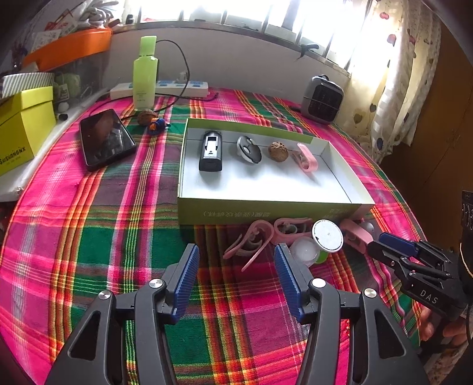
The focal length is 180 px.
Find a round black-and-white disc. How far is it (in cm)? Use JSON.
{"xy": [249, 149], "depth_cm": 22.8}
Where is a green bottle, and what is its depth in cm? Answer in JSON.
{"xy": [145, 77], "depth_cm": 24.5}
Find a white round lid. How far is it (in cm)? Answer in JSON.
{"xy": [327, 235], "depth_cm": 14.6}
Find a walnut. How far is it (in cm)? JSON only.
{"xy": [278, 151], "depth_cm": 24.3}
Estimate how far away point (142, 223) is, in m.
0.150
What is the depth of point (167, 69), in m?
0.448
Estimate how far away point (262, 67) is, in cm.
50.9
